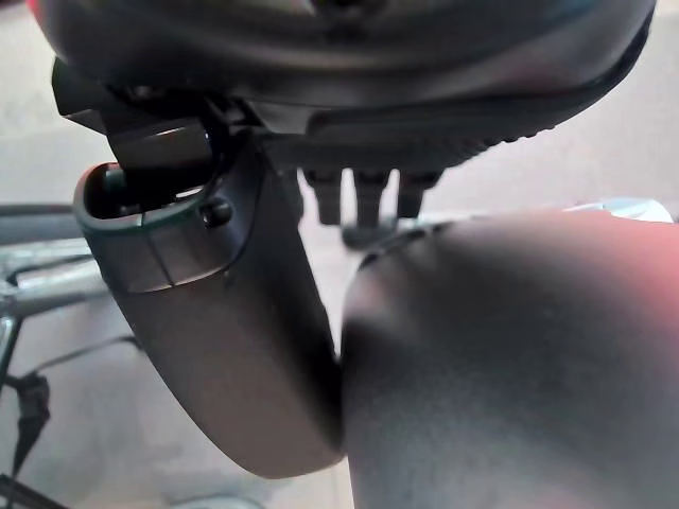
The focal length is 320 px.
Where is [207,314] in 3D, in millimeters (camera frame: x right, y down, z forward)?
(-24, 9, 59)

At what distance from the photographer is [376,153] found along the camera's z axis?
0.240ft

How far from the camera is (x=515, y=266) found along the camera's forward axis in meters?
0.065

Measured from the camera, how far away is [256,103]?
0.168 ft

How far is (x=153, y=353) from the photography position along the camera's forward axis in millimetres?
61

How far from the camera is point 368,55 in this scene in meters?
0.043

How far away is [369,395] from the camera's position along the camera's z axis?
73 millimetres

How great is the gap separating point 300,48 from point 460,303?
2.26 inches

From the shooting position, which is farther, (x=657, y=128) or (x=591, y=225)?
(x=657, y=128)

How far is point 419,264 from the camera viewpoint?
0.082 metres

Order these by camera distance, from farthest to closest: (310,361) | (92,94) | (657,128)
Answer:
(657,128), (310,361), (92,94)

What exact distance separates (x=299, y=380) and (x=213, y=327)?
24mm

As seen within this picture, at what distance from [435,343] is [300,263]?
0.035m

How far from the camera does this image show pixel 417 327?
2.89 inches

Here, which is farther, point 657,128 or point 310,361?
point 657,128

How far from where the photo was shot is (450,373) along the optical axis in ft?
0.212

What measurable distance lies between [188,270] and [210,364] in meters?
0.021

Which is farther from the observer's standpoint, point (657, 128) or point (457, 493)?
point (657, 128)

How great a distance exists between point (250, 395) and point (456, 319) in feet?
0.158

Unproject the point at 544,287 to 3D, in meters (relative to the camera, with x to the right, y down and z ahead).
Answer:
(0.040, 0.005, 0.061)

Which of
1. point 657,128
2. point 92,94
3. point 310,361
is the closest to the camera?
point 92,94

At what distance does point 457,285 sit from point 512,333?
0.016 m

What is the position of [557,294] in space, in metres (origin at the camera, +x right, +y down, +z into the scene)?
(0.041, 0.006, 0.060)
